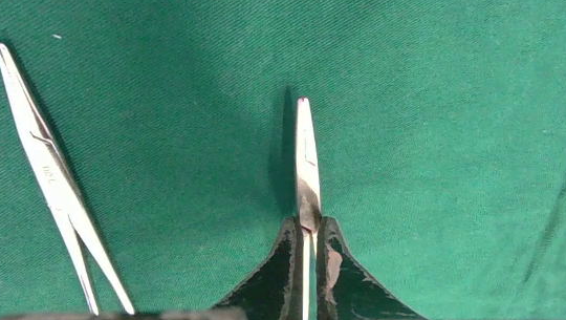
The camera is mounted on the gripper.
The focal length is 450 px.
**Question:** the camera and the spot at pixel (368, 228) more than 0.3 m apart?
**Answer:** no

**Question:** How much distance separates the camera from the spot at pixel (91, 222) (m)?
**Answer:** Depth: 0.133 m.

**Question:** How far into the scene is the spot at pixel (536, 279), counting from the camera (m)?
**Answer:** Roughly 0.221 m from the viewpoint.

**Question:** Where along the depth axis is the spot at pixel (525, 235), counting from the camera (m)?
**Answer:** About 0.196 m.

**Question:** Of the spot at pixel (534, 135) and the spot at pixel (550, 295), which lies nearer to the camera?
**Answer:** The spot at pixel (534, 135), it seems.

